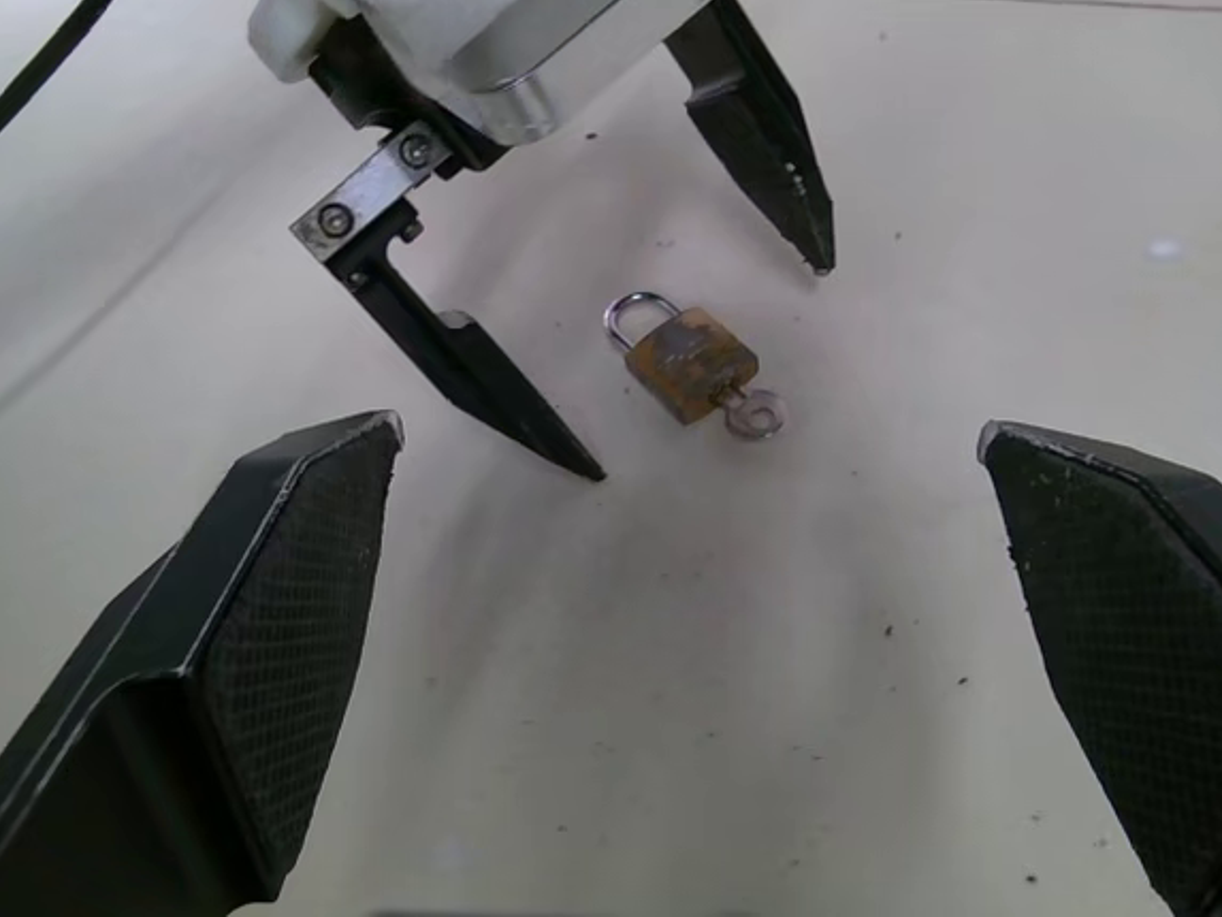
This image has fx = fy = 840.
Is the brass padlock too wide for the robot's fingers, which open to 10mm? Format: JSON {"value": true}
Where the curved silver shackle at pixel 623,303 currently is, that's where the brass padlock at pixel 692,361 should go; what's the move in the camera's left/right, up/down and forward/back directions? [mm] No need to be exact. Use signs: + is left and down and forward. Format: JSON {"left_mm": 15, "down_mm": -16, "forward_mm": 19}
